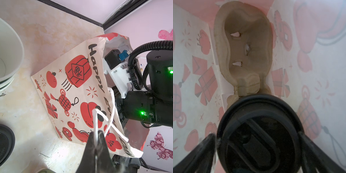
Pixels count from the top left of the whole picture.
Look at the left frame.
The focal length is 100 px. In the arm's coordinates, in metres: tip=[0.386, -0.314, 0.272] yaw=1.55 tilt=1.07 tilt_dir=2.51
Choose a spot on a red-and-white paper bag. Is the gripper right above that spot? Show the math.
Red-and-white paper bag: at (75, 93)
Spot straight below the gripper: (24, 126)
Offset right in the image ≈ 0.037 m
Offset up in the image ≈ 0.064 m
Image right, in the arm's axes = (cos(yaw), sin(yaw)) = (cos(1.55), sin(1.55)) = (0.021, 1.000)
Image up, in the arm's axes = (-sin(yaw), cos(yaw)) = (-1.000, 0.021)
Move = offset right · image right + offset up · image up = 0.037 · (0.021, 1.000) + 0.064 · (-1.000, 0.021) = (-0.063, 0.038) m
Target = tip + move = (0.386, -0.314) + (-0.063, 0.038) = (0.323, -0.276) m
Distance to move = √((-0.063)² + 0.038²) = 0.074 m
Lined up (within 0.02 m)? 0.074 ≥ 0.02, so no
